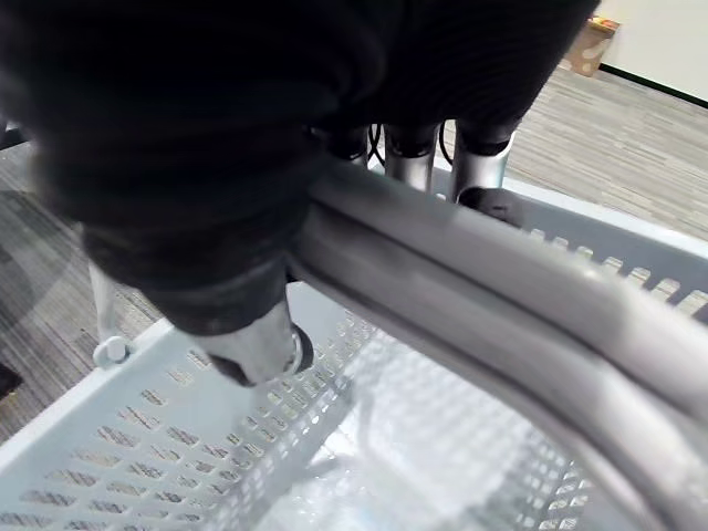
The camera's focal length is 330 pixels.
### What distance separates point column 176, row 383 from point column 100, row 264 in cm?
14.2

### Estimate the camera's range to point column 344, row 371. Give it in cm.
32.6

### Looking at this photo, is point column 372, row 231 or point column 176, row 383 farther from where the picture was taken?
point column 176, row 383

### Which of point column 100, row 264 or point column 415, row 180 is the shorter distance from the camera?
point column 100, row 264

### Guess how far point column 351, row 428 is from the lens. Give it in cm.
28.8

### What's the depth of point column 480, row 274 in this frame in cm?
6.9

